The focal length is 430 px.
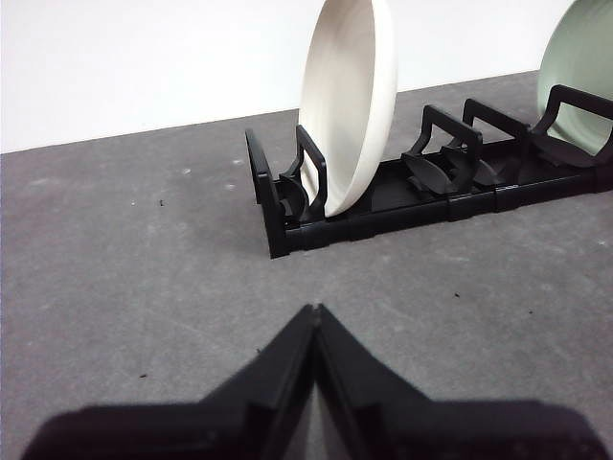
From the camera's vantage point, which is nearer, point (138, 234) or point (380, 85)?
point (380, 85)

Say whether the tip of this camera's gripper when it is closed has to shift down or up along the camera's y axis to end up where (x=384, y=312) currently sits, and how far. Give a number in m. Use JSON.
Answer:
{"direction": "down", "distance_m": 0.031}

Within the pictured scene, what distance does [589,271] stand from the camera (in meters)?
0.323

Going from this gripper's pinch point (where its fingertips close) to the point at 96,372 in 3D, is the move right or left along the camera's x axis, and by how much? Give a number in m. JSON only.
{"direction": "left", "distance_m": 0.138}

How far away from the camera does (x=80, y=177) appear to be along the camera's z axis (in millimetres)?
551

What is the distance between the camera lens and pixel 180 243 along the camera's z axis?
0.399 metres

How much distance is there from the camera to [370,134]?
0.299 m

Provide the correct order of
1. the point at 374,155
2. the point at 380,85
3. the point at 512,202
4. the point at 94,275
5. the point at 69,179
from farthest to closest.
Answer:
the point at 69,179, the point at 512,202, the point at 94,275, the point at 374,155, the point at 380,85

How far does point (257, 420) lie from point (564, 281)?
12.48 inches

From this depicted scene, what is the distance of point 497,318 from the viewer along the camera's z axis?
0.952 ft

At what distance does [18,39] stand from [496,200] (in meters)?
0.650

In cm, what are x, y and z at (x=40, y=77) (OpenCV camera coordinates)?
(-39.1, -22.0, 62.5)

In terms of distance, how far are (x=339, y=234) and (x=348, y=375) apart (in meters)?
0.291

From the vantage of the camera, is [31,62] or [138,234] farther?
[31,62]

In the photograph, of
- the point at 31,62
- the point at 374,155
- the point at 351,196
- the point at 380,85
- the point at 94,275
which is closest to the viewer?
the point at 380,85

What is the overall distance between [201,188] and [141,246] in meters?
0.118

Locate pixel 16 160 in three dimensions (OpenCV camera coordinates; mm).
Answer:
(-423, -100, 622)

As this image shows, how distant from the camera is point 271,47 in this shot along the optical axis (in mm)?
676

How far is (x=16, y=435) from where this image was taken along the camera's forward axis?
0.244 meters

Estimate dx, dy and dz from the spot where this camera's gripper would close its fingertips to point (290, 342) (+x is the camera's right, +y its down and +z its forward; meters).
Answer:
(-0.005, 0.000, -0.030)

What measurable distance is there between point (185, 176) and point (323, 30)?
0.772ft

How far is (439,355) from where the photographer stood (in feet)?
0.879

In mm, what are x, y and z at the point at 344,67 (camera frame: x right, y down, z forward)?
(29, -152, 407)

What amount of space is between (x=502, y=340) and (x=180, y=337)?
21.1 cm

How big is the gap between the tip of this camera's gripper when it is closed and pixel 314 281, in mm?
207

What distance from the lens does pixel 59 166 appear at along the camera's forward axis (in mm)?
589

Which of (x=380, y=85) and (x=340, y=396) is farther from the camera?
(x=380, y=85)
